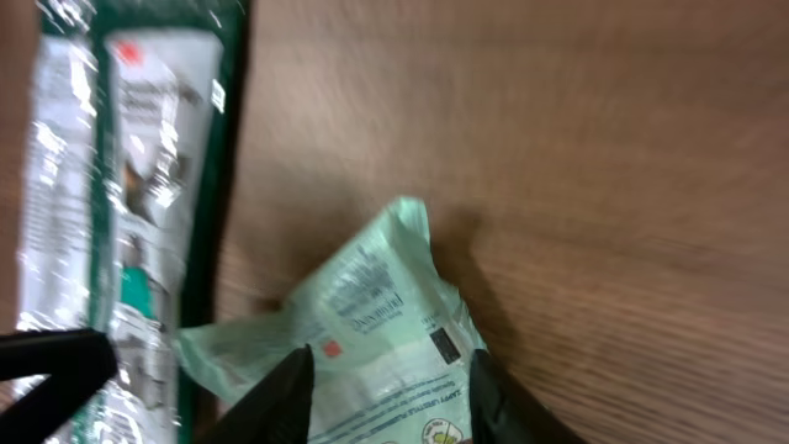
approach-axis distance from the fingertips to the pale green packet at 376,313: 3 cm
